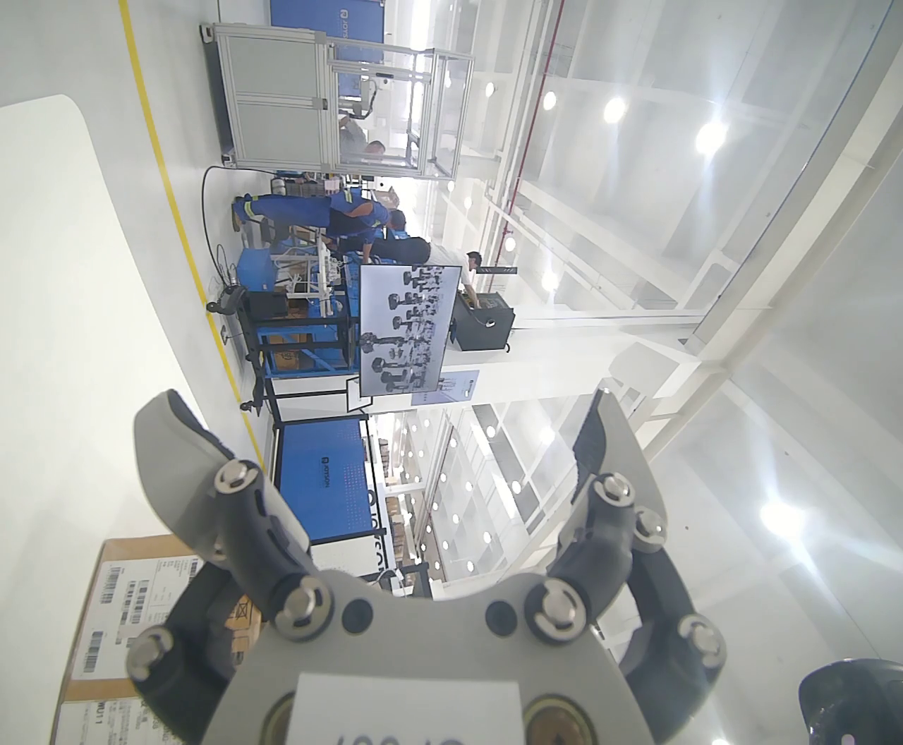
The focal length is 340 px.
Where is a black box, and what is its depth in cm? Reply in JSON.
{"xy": [484, 326], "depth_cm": 418.4}
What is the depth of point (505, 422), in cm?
719.3
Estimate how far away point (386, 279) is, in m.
2.67
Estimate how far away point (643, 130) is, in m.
4.95
